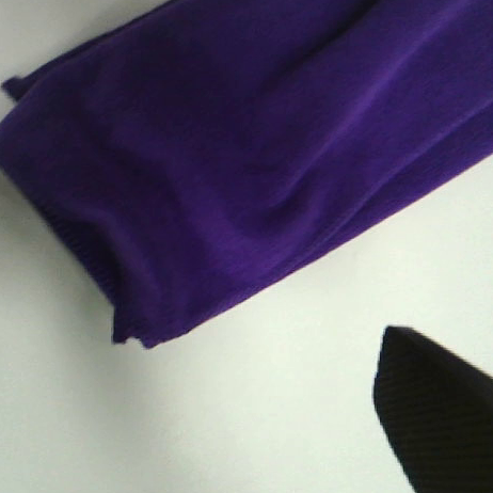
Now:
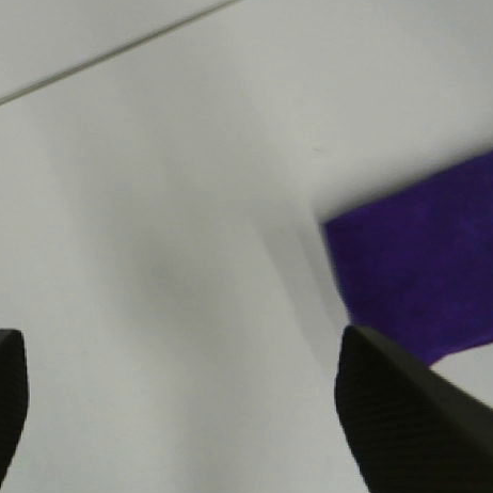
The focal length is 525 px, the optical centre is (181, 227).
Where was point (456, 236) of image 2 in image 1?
out of view
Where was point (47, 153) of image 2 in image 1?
out of view
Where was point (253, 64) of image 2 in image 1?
out of view
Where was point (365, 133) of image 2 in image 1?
out of view
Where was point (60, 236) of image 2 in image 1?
out of view
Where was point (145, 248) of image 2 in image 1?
out of view
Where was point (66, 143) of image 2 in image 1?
out of view
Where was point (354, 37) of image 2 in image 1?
out of view
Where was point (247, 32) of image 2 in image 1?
out of view
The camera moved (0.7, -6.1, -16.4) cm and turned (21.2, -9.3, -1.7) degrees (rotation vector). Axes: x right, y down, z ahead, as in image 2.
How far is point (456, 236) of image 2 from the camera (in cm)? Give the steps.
In image 1: out of view, so can't triangulate
Estimated depth ~ 36.3 cm
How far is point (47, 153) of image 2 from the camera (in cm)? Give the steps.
In image 1: out of view, so can't triangulate
Estimated depth ~ 38.5 cm
